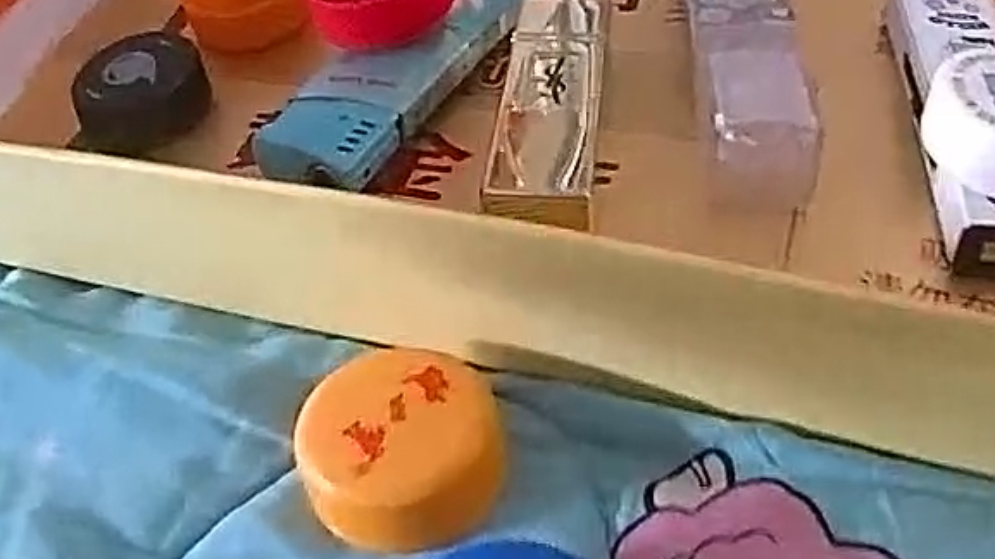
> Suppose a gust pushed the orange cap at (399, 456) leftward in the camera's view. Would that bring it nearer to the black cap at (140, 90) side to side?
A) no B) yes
B
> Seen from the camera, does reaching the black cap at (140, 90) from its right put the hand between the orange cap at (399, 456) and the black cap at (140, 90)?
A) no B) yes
B
